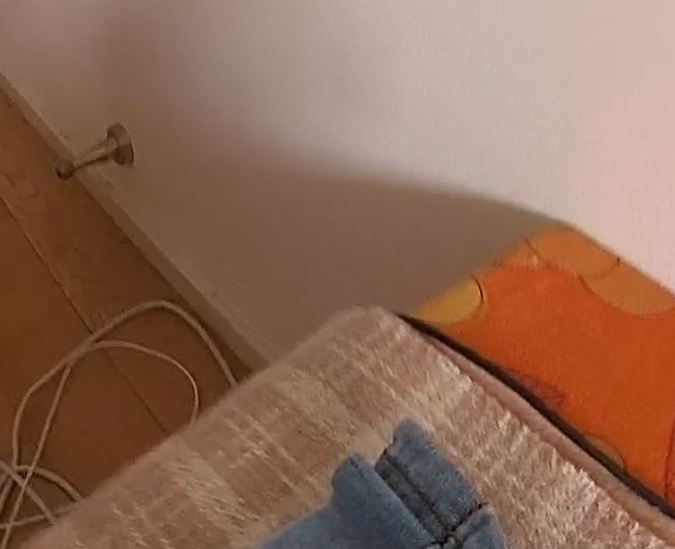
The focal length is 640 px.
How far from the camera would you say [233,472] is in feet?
0.536

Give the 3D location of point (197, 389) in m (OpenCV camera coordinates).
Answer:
(-0.141, 0.108, 0.621)

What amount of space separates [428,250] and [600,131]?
0.442ft

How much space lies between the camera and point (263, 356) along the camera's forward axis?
23.54 inches

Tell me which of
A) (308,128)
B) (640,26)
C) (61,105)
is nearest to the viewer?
(640,26)

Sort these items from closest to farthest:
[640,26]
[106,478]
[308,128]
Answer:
[640,26] → [308,128] → [106,478]

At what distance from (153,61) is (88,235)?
1.072 feet

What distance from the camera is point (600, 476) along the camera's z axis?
0.165 m

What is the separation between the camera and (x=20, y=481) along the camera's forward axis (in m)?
0.534

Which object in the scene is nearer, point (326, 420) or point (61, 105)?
point (326, 420)

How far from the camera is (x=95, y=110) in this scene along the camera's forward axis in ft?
2.246

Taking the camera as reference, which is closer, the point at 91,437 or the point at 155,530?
the point at 155,530

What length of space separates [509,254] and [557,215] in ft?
0.123

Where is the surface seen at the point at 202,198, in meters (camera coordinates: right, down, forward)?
(-0.118, -0.069, 0.552)

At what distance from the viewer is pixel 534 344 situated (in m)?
0.209

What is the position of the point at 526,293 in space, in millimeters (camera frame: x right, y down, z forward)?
(69, 6, 228)

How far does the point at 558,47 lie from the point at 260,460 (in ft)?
0.607

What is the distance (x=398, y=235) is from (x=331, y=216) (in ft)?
0.202

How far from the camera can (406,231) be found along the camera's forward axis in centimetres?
35.6

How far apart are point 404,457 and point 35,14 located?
82.1 centimetres

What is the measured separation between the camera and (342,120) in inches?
14.00

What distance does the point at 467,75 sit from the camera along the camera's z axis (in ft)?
0.893

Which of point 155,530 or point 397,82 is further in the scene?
point 397,82
